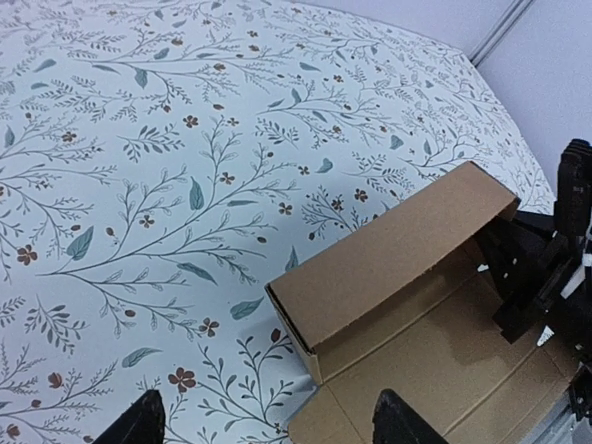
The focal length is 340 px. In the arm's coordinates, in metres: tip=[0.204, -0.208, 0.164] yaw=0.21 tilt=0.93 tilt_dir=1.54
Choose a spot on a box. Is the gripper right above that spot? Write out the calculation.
Box: at (424, 344)
Going straight down, the gripper lands at: (203, 397)
Gap right in the image: about 0.160 m
Gap up in the image: about 0.035 m
Image right, in the arm's axes = (cos(yaw), sin(yaw)) = (cos(0.21), sin(0.21)) = (0.978, 0.208)
Image up, in the arm's axes = (-sin(yaw), cos(yaw)) = (-0.208, 0.978)
Move = gap right * image right + gap up * image up = 0.160 * (0.978, 0.208) + 0.035 * (-0.208, 0.978) = (0.149, 0.068) m
New position = tip + move = (0.204, -0.208) + (0.149, 0.068) = (0.353, -0.140) m
Length of the move = sqrt(0.149^2 + 0.068^2) = 0.164 m
Lined up (within 0.02 m)? 0.164 >= 0.02, so no
